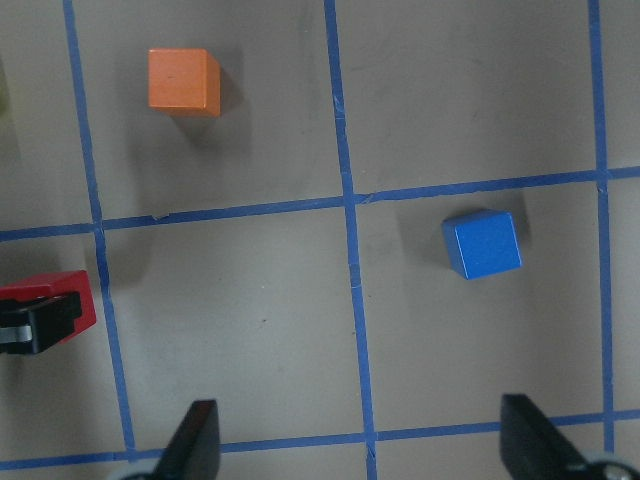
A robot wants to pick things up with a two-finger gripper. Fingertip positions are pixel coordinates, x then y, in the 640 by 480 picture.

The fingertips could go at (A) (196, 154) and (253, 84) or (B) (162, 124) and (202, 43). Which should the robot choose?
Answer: B

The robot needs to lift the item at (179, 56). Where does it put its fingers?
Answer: [[159, 120], [219, 52]]

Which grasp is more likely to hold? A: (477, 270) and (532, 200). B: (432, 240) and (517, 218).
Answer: B

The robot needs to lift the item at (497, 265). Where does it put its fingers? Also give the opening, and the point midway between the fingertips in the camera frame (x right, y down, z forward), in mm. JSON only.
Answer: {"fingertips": [[466, 205], [484, 279]], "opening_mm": 71, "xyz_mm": [137, 6, 423]}

